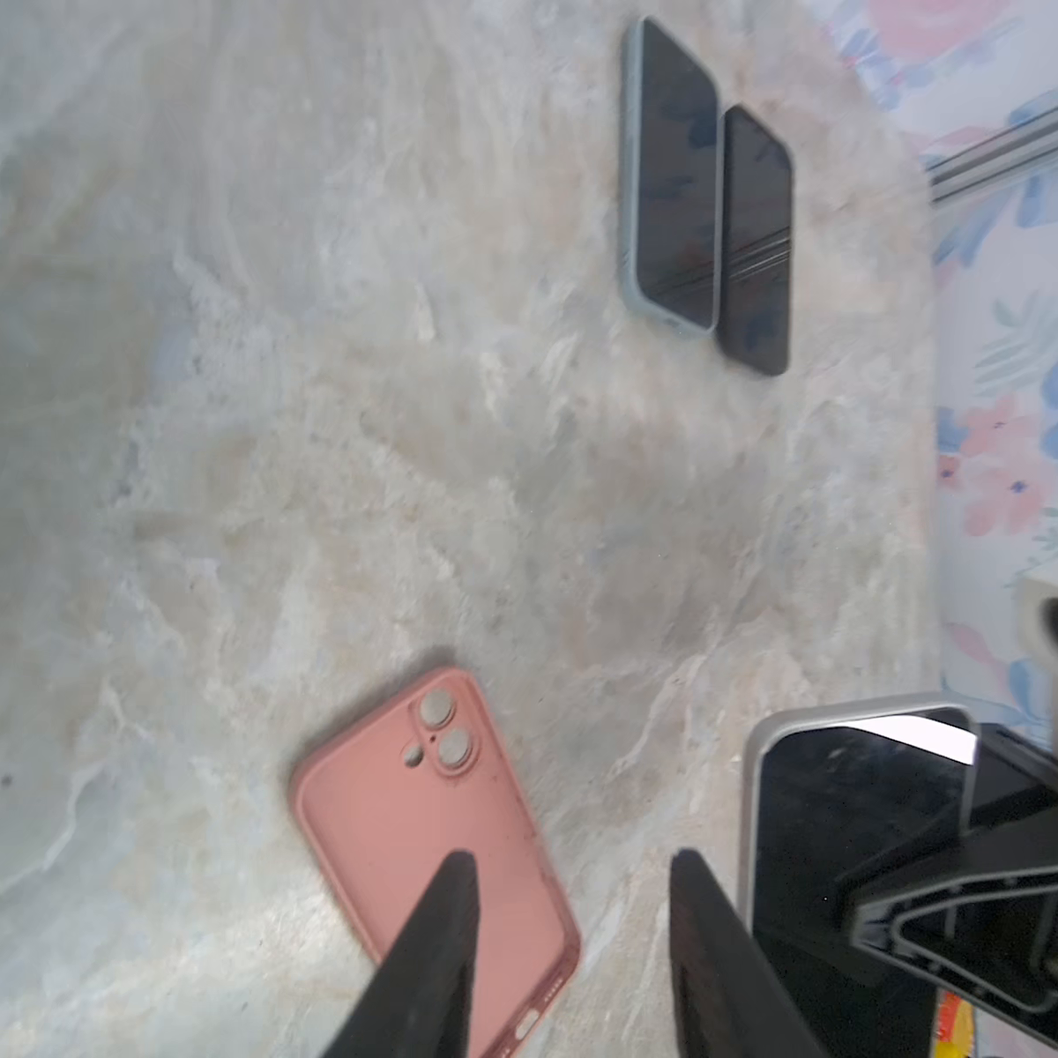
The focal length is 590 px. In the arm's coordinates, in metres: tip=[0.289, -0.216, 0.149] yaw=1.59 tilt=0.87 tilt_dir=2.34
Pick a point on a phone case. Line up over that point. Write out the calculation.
Phone case: pixel (384, 809)
Spot straight below the gripper: (293, 733)
Error right in the image ≈ 0.032 m
Error up in the image ≈ -0.031 m
Image right, in the arm's axes = (cos(yaw), sin(yaw)) = (cos(1.59), sin(1.59)) = (-0.019, 1.000)
Image up, in the arm's axes = (-sin(yaw), cos(yaw)) = (-1.000, -0.019)
Move = error right * image right + error up * image up = 0.032 * (-0.019, 1.000) + (-0.031) * (-1.000, -0.019) = (0.030, 0.033) m
New position = tip + move = (0.289, -0.216) + (0.030, 0.033) = (0.319, -0.183) m
Length of the move = sqrt(0.030^2 + 0.033^2) = 0.045 m
Lined up before moving (within 0.02 m)? 0.045 >= 0.02, so no
